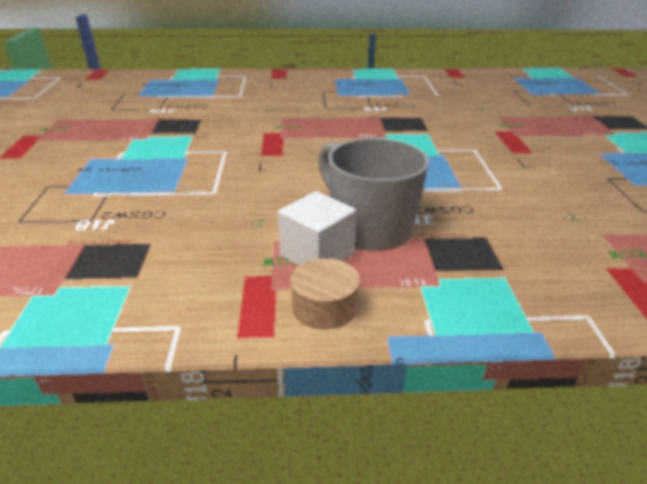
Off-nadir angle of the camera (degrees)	56
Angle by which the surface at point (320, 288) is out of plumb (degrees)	90
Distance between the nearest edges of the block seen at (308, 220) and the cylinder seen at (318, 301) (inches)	0.4
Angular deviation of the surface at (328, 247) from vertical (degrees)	0
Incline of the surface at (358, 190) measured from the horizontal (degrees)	87
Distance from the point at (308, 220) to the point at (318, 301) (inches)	2.6
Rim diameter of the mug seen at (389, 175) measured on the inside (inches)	2.7
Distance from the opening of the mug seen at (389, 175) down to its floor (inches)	2.4
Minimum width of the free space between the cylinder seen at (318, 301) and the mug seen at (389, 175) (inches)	1.9
